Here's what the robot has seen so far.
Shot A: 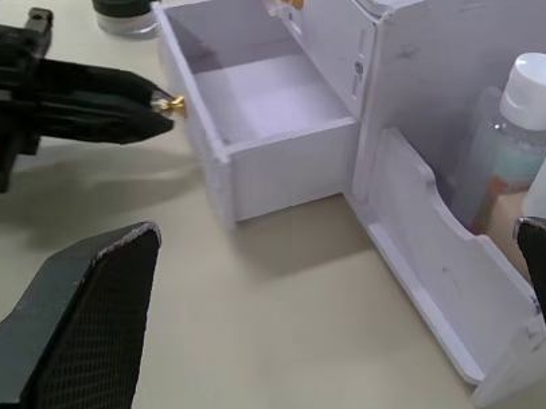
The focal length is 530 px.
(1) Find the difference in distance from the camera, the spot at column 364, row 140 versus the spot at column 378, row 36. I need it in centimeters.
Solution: 4.0 centimeters
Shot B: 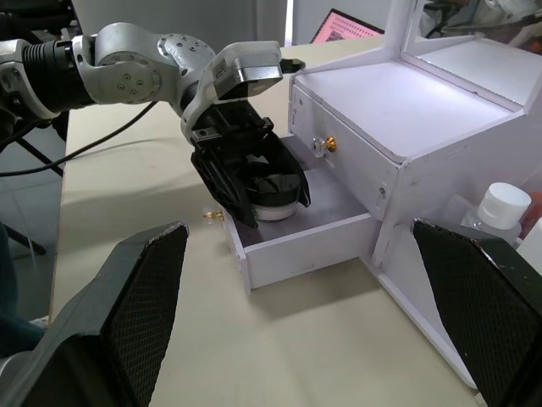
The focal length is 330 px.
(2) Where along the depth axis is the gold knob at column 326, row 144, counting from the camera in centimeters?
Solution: 28.2 centimeters
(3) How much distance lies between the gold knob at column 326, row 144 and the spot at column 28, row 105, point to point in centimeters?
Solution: 25.6 centimeters
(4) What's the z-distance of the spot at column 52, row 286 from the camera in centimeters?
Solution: 27.7 centimeters
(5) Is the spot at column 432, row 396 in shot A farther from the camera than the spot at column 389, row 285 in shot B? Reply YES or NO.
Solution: NO
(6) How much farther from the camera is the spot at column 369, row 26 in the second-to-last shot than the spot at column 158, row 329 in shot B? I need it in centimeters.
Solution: 13.1 centimeters
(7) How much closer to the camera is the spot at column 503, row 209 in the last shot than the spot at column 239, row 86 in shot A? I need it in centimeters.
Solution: 15.1 centimeters
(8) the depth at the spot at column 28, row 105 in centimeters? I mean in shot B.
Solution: 27.8 centimeters
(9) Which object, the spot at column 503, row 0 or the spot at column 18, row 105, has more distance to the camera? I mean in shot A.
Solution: the spot at column 18, row 105
